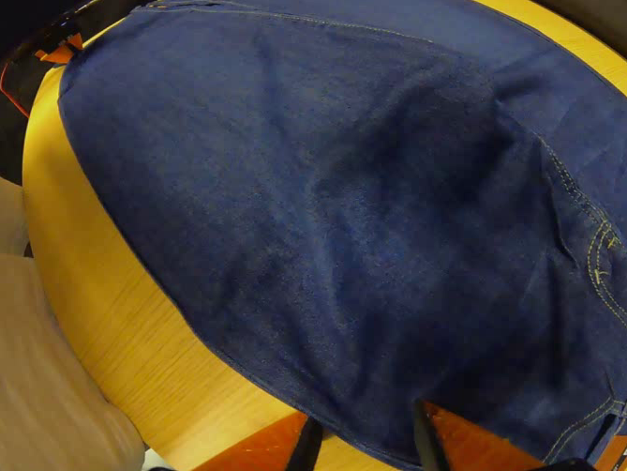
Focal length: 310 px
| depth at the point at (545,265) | 0.116 m |
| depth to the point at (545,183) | 0.122 m |
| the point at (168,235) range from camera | 0.152 m |
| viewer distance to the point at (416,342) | 0.122 m |
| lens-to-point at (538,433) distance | 0.093 m |
